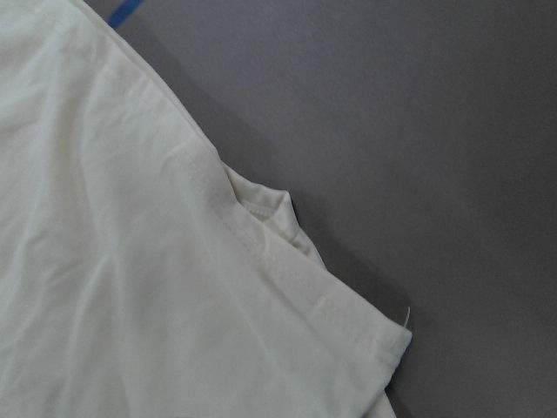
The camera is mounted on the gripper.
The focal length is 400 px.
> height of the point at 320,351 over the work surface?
Its height is 0.0 inches.
